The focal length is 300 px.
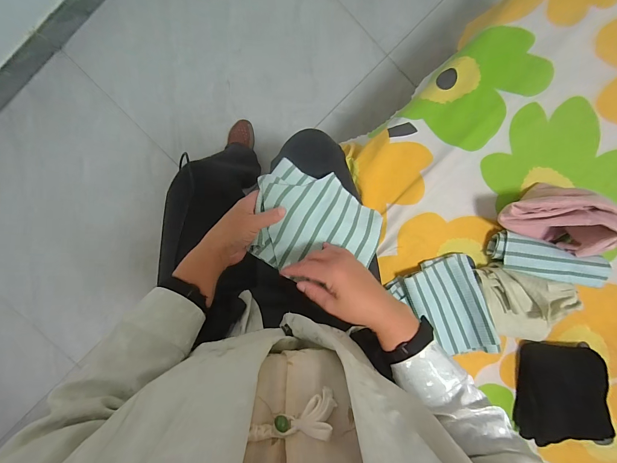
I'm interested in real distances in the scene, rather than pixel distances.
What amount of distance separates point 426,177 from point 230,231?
38.3 centimetres

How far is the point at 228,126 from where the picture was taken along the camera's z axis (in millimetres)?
1033

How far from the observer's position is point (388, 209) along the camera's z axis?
1.847ft

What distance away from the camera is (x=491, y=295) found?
545 mm

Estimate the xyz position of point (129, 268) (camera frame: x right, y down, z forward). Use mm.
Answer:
(-667, 139, 1101)

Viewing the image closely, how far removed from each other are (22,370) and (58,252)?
0.473 metres

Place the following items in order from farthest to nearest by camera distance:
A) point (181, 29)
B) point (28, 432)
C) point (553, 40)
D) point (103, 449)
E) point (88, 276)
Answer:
point (88, 276)
point (181, 29)
point (553, 40)
point (28, 432)
point (103, 449)

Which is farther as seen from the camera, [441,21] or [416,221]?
[441,21]

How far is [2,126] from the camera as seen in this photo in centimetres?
97.1

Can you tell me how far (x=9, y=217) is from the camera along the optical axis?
3.392 feet

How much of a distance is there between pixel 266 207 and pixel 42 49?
104.8cm

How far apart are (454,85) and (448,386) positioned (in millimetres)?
520

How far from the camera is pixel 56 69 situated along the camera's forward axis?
95.9cm

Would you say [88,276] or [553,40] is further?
[88,276]

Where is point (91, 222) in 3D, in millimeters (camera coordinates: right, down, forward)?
(-771, -33, 1050)

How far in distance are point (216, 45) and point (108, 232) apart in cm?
74.9

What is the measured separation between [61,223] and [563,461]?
1.566 m

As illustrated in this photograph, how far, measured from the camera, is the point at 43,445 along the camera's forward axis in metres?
0.224

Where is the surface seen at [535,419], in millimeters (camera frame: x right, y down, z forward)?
(445, 369, 581)

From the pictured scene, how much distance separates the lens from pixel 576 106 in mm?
548

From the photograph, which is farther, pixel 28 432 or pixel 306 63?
pixel 306 63

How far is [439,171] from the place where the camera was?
21.68 inches

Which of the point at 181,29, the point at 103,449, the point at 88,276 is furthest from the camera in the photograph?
the point at 88,276
